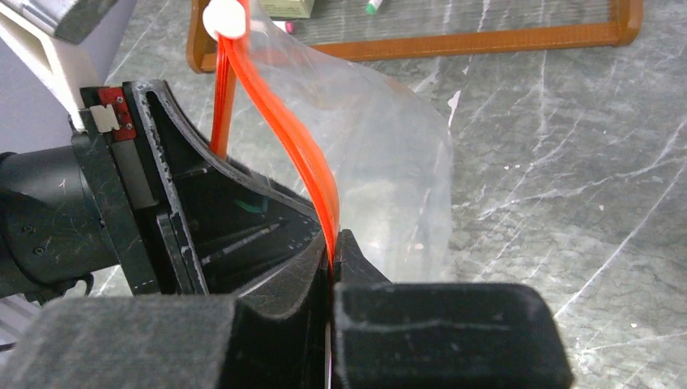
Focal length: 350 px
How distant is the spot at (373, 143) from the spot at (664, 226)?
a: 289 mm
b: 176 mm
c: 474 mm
a
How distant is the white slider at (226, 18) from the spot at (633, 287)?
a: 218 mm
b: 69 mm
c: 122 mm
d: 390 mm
d
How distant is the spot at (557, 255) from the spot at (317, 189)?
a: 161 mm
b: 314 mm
b
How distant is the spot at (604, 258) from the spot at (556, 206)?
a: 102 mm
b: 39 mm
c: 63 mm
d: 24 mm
c
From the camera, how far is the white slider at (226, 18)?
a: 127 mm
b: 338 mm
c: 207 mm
a
